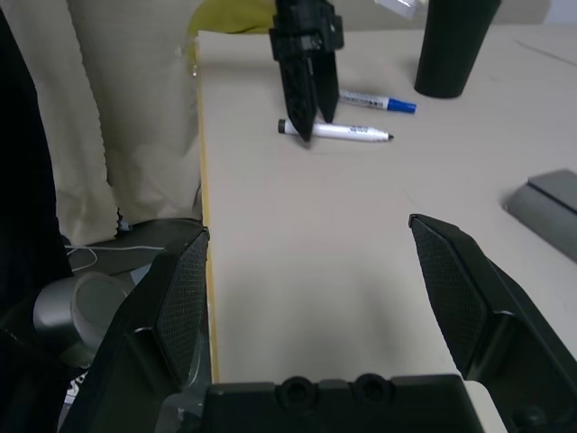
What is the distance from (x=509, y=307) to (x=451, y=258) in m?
0.022

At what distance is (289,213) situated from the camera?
0.259 metres

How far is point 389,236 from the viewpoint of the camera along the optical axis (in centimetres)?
24.4

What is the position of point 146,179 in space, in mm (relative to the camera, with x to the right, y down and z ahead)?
(-425, -113, 1097)

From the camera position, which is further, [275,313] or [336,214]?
[336,214]

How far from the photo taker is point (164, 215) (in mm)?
1187

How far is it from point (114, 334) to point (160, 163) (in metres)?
1.070

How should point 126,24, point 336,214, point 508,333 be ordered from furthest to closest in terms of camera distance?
point 126,24, point 336,214, point 508,333

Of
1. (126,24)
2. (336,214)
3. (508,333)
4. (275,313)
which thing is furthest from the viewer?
(126,24)

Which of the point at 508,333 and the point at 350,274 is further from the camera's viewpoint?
the point at 350,274

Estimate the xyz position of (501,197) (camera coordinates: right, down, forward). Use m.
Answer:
(0.176, -0.015, 0.284)

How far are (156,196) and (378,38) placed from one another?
2.674 ft

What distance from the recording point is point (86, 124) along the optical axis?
0.905 meters

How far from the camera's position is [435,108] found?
400 mm

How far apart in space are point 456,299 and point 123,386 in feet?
0.270

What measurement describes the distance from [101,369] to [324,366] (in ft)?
0.413

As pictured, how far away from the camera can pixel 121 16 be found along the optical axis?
82.7 cm

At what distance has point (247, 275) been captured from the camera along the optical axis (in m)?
0.214

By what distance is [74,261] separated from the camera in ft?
3.368

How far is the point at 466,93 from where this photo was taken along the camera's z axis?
0.437 metres

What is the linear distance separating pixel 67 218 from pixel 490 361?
1.163 meters

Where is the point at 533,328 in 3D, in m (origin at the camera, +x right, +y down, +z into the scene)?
(0.051, 0.023, 0.072)

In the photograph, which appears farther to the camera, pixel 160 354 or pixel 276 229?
pixel 276 229
